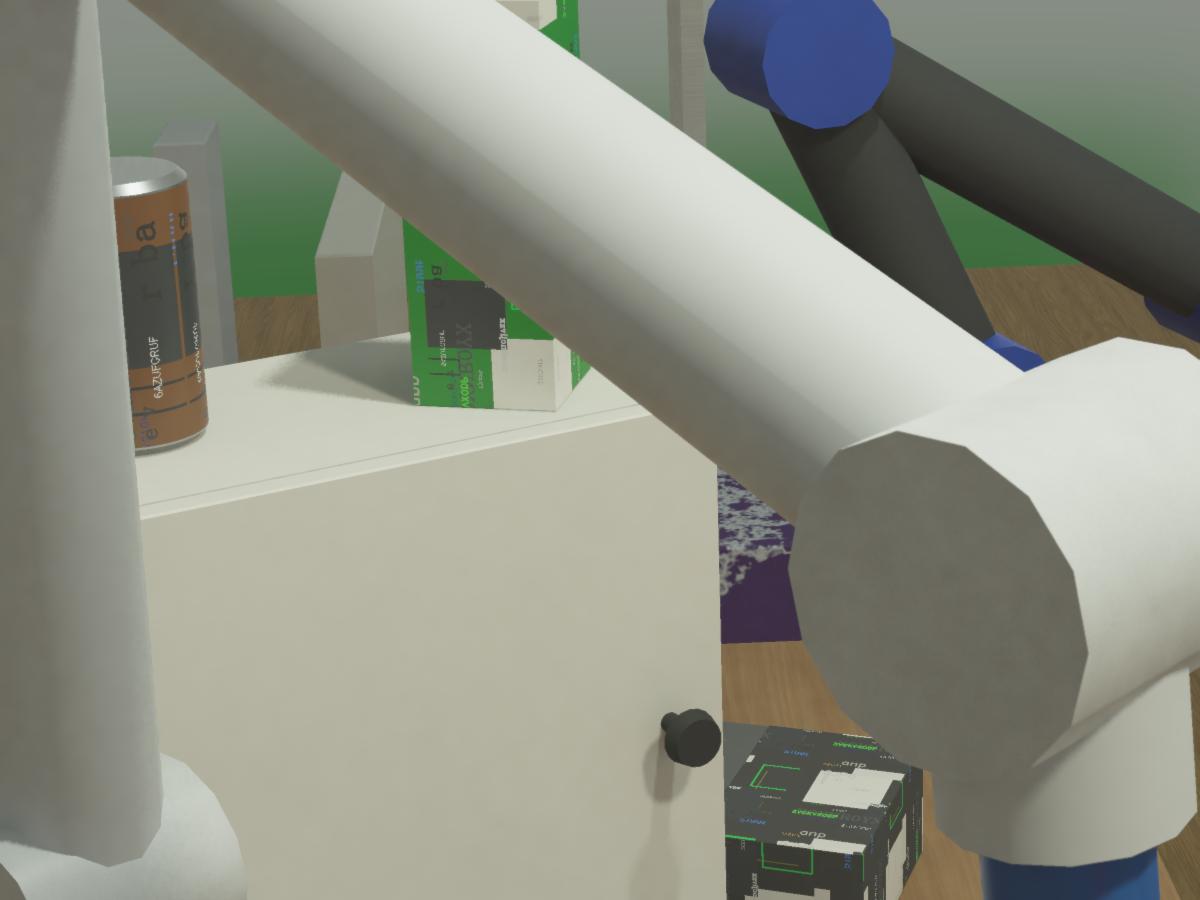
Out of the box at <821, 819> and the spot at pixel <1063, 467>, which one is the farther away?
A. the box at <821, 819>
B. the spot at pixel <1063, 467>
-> A. the box at <821, 819>
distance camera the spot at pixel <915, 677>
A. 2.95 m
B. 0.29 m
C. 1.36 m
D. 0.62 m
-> D. 0.62 m
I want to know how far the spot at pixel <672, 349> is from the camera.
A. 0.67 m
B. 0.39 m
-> A. 0.67 m
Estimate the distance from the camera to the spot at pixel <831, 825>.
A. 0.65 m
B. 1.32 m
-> B. 1.32 m
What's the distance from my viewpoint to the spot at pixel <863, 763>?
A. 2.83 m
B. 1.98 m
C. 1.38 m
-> C. 1.38 m
